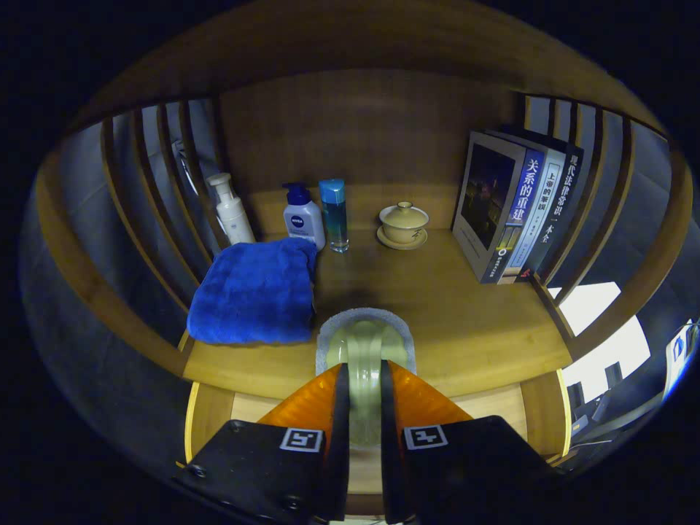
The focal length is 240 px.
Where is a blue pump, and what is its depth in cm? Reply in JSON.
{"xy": [303, 217], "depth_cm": 35.9}
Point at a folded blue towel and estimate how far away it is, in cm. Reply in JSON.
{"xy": [254, 293], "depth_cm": 25.5}
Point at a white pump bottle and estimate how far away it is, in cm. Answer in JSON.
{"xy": [232, 211], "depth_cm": 35.1}
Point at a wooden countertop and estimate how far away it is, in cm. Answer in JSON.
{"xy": [460, 321], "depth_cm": 27.8}
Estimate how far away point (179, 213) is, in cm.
26.3
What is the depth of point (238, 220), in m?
0.368
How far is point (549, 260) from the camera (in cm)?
28.1
